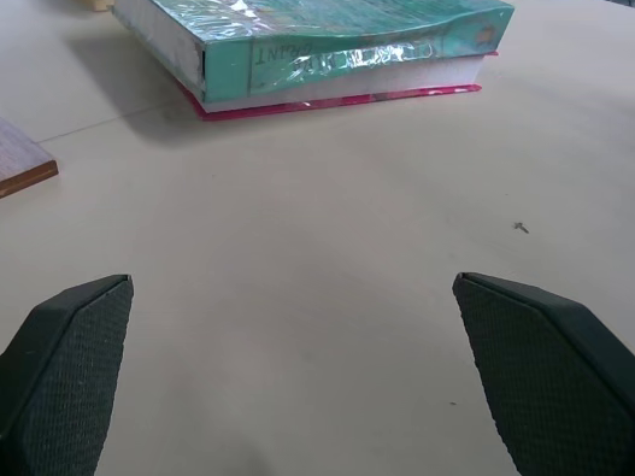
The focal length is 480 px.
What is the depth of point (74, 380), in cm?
7.0
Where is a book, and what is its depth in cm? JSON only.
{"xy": [311, 23], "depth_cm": 27.1}
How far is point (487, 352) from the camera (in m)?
0.090
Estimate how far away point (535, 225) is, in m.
0.234
